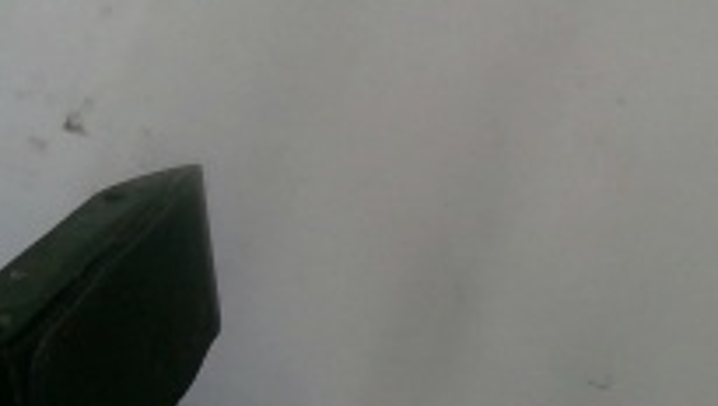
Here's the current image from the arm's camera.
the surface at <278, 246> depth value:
26.0 cm.
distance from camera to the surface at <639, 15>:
23.5 cm.
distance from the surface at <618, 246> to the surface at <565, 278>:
2.0 cm.
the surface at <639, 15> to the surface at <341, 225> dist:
12.0 cm.
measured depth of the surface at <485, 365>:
25.3 cm.
